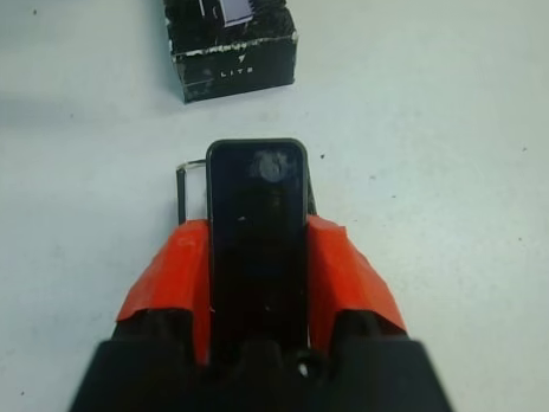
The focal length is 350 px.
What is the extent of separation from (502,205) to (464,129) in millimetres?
40

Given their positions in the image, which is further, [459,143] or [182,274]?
[459,143]

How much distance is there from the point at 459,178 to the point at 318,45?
0.324ft

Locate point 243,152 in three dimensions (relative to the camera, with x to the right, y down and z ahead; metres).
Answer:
(-0.010, -0.017, 0.115)

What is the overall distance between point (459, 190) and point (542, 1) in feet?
0.439

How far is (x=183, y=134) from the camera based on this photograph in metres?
0.175

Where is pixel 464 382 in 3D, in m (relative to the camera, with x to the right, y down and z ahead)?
(0.070, 0.065, 0.125)

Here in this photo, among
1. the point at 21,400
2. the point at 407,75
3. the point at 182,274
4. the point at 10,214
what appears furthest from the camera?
the point at 407,75

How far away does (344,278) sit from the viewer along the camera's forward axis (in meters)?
0.083

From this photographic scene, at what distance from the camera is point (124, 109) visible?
0.182 m

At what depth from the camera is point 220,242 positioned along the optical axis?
110mm

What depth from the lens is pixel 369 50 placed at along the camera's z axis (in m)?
0.198

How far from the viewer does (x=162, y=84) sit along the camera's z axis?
0.620ft

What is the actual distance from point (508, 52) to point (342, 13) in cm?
8.7

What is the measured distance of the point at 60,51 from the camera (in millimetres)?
200

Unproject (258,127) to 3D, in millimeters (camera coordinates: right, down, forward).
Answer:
(-8, -37, 176)

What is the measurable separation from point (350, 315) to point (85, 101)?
6.92 inches

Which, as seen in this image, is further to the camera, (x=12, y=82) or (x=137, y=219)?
(x=12, y=82)

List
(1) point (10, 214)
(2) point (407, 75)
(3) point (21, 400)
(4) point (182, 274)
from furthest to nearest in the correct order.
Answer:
(2) point (407, 75)
(1) point (10, 214)
(3) point (21, 400)
(4) point (182, 274)

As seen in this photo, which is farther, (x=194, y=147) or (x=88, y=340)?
(x=194, y=147)

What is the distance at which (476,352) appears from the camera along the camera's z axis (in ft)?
0.426

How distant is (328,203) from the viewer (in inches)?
6.22

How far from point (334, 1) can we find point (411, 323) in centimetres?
17.7
